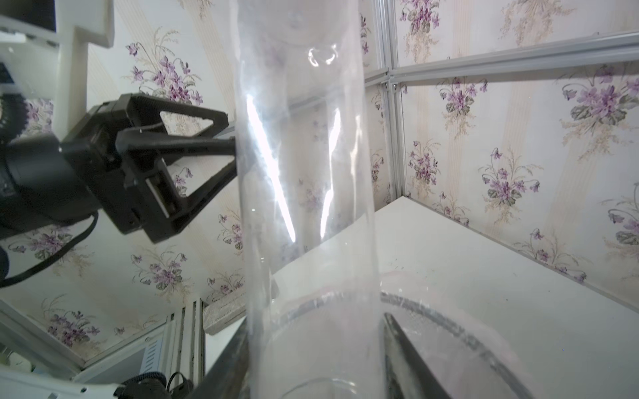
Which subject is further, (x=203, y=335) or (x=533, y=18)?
(x=203, y=335)

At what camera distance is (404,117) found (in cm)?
69.7

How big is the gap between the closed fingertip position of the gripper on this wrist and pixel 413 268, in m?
0.517

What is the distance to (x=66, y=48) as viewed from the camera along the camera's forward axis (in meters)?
0.126

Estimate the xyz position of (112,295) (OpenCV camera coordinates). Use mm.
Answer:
(-511, 223, 546)

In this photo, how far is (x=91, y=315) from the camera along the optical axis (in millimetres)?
541

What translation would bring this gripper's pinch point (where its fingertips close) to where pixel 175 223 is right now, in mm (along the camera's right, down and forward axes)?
(-101, -35, 58)

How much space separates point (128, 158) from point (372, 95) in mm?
648

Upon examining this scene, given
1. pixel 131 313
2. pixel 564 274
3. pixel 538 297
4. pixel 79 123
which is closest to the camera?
pixel 79 123

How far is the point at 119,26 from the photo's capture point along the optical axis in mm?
404

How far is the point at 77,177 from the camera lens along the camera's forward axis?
14.5 cm

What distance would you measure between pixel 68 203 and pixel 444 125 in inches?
27.37

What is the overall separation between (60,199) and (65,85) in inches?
2.69

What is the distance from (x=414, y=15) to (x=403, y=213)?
0.500 meters

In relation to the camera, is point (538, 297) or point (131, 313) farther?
point (131, 313)

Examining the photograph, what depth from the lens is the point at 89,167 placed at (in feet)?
0.454

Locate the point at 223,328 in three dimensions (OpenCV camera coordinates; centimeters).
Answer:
(-23.7, 29.4, 54.1)

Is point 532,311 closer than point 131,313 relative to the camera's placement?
Yes

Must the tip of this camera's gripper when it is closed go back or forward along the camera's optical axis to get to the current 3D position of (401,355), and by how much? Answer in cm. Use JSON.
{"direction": "back", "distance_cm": 2.5}

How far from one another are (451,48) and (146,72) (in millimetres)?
649

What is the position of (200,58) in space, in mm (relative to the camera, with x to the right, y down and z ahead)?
(-255, -274, 469)

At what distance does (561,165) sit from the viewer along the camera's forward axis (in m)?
0.428

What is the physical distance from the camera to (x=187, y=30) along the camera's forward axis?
0.446 meters

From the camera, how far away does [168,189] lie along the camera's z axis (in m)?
0.150

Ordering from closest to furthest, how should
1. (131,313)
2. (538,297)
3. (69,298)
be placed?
(538,297) → (69,298) → (131,313)

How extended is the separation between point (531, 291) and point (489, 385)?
1.392ft

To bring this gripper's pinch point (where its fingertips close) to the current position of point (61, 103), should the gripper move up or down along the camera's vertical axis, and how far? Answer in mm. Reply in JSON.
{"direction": "up", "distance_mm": 102}
